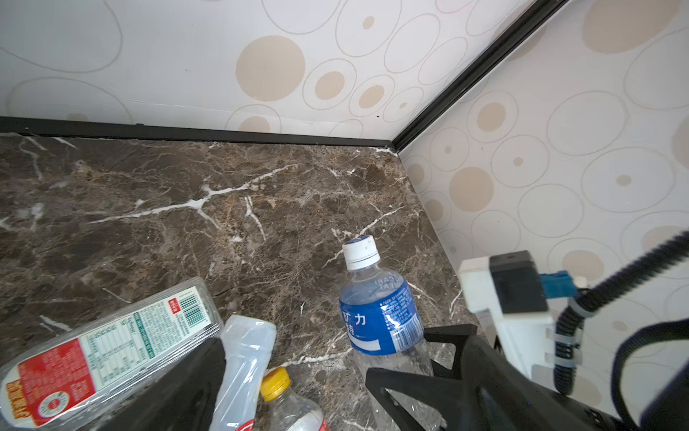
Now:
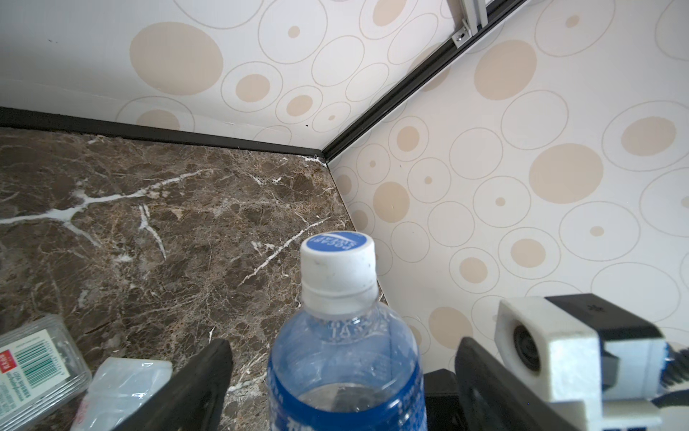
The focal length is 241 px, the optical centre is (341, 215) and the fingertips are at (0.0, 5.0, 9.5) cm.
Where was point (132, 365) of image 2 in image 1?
[249, 322]
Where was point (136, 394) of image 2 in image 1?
[254, 345]
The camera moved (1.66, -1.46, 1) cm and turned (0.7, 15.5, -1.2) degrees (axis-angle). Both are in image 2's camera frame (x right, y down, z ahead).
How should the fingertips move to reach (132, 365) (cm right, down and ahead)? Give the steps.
Same point in image 1: (249, 322)
Lens distortion: small
Corrected for the turn = (249, 322) rotated by (-0.7, -15.5, 1.2) degrees = (160, 340)
Parallax in x = 160 - 132 = 28 px
Pixels from centre = 160 - 341 = -181 px
Depth = (focal length * move right - pixels from centre * move ahead) / parallax = (241 * 1.66 - (-181) * 1) / 28 = (400.06 - (-181)) / 28 = 581.06 / 28 = 20.8 cm
Right of the camera: about -18.1 cm
Down from the camera: about 12.1 cm
From the fingertips = (right, down, depth) - fingertips = (-18.1, 12.1, 20.8) - (0.0, 5.0, 9.5) = (-18.1, 7.1, 11.3) cm
Would closing now pinch that exact spot? no
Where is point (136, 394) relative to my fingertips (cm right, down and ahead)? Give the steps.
Same point in image 1: (254, 345)
Lens distortion: small
Corrected for the turn = (254, 345) rotated by (-0.7, -15.5, 1.2) degrees = (166, 367)
Parallax in x = 166 - 136 = 30 px
Pixels from centre = 166 - 341 = -175 px
Depth = (focal length * move right - pixels from centre * move ahead) / parallax = (241 * 1.66 - (-175) * 1) / 30 = (400.06 - (-175)) / 30 = 575.06 / 30 = 19.2 cm
Right of the camera: about -16.3 cm
Down from the camera: about 13.4 cm
From the fingertips = (right, down, depth) - fingertips = (-16.3, 13.4, 19.2) - (0.0, 5.0, 9.5) = (-16.3, 8.4, 9.7) cm
Would closing now pinch that exact spot? no
